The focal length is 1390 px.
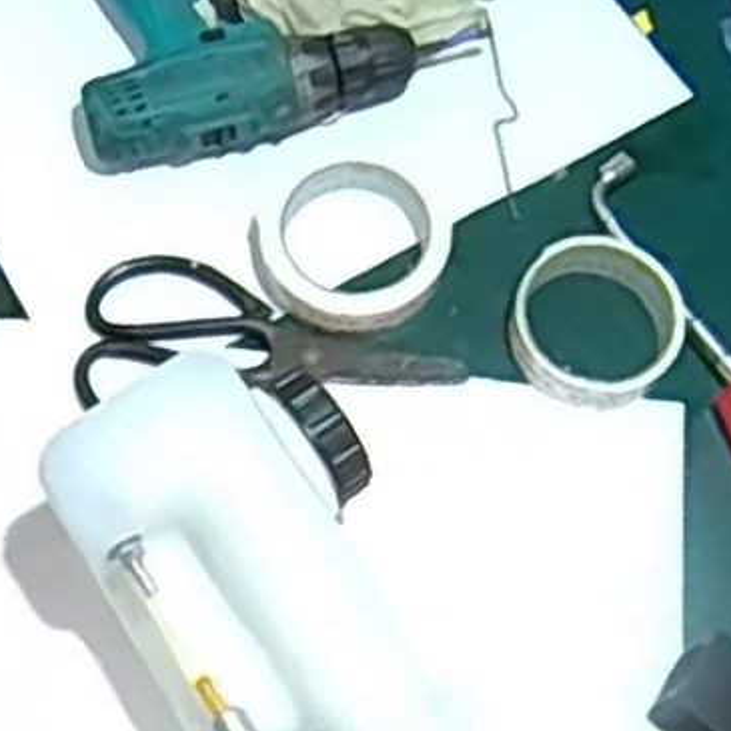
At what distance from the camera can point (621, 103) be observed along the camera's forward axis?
81.6 cm

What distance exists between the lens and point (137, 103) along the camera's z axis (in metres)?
0.74

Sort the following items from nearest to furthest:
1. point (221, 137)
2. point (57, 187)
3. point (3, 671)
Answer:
point (3, 671), point (221, 137), point (57, 187)

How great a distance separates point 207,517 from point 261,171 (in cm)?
35.6

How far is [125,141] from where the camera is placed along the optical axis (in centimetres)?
74.3

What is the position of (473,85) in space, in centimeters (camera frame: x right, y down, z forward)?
(6.4, -16.6, 82.0)

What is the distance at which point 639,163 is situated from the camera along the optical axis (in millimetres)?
794

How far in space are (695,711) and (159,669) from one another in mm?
258

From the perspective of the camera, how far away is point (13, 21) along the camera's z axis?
82.1 centimetres

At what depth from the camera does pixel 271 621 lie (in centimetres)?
58.0

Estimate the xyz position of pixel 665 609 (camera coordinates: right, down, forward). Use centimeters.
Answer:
(14.9, 12.1, 71.1)

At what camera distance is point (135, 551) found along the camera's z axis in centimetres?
57.7

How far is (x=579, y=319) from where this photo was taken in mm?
750

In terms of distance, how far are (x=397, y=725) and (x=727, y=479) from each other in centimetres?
25.3

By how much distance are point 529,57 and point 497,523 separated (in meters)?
0.28

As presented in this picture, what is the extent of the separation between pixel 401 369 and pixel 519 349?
0.06 m

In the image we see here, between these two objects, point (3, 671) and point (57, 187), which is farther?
point (57, 187)

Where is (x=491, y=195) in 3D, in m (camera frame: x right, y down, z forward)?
(0.072, -0.097, 0.794)

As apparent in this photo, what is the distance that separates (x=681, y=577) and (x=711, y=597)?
2.2 cm

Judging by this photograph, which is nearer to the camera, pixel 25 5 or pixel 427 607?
pixel 427 607

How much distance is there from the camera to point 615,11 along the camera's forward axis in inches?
33.13

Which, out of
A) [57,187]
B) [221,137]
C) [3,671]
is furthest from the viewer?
[57,187]

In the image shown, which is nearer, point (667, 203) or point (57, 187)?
point (667, 203)
